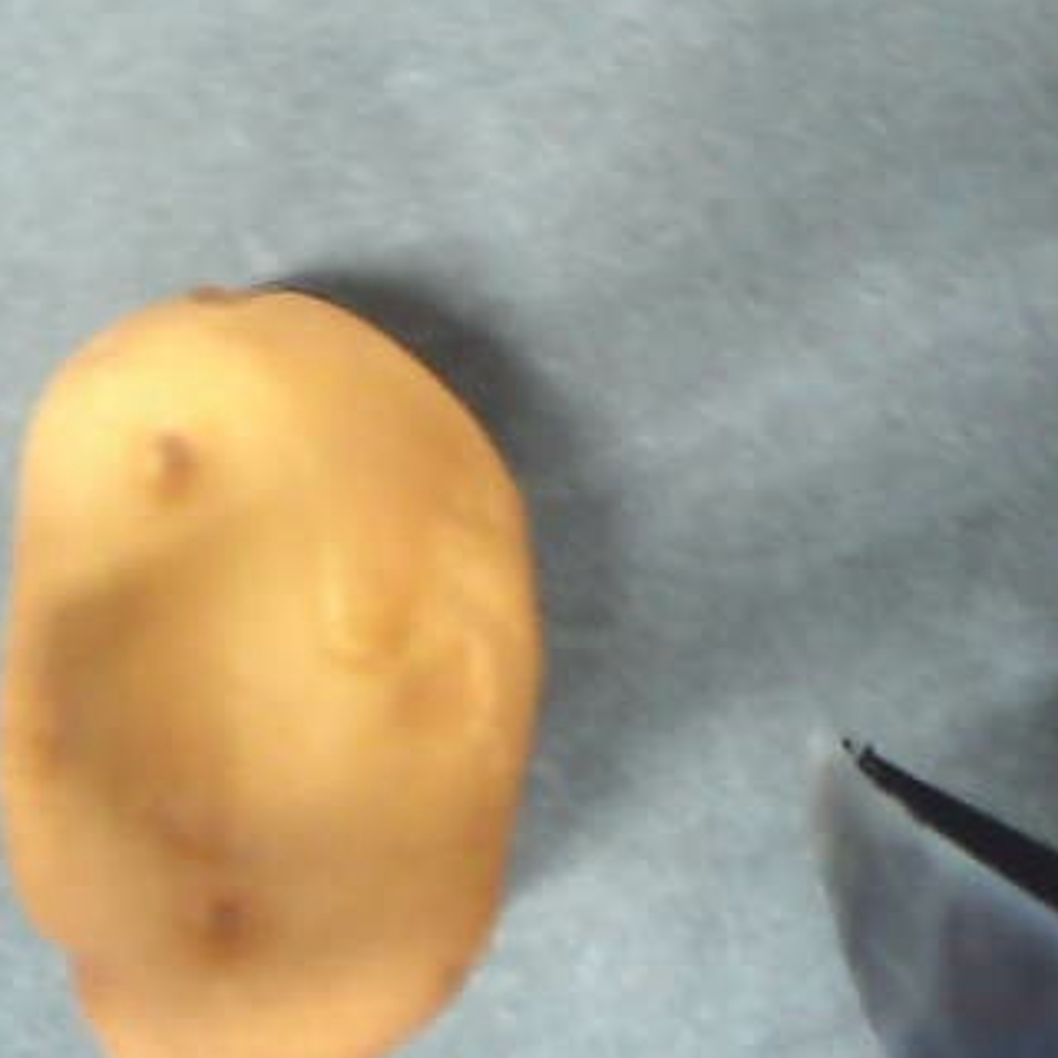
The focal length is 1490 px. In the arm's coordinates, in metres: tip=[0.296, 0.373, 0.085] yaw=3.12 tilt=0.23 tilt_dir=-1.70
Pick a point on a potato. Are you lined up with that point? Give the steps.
Potato: pixel (272, 639)
Where the gripper would land: (323, 715)
Offset right in the picture: about -0.005 m
Offset up in the picture: about 0.007 m
Picture right, in the arm's axes = (cos(yaw), sin(yaw)) = (cos(3.12), sin(3.12)) = (-1.000, 0.022)
Picture up, in the arm's axes = (-sin(yaw), cos(yaw)) = (-0.022, -1.000)
Move = offset right * picture right + offset up * picture up = -0.005 * (-1.000, 0.022) + 0.007 * (-0.022, -1.000) = (0.005, -0.007) m
New position = tip + move = (0.296, 0.373) + (0.005, -0.007) = (0.301, 0.366) m
Length of the move = sqrt(0.005^2 + (-0.007)^2) = 0.009 m
Lined up (within 0.02 m)? 0.009 < 0.02, so yes
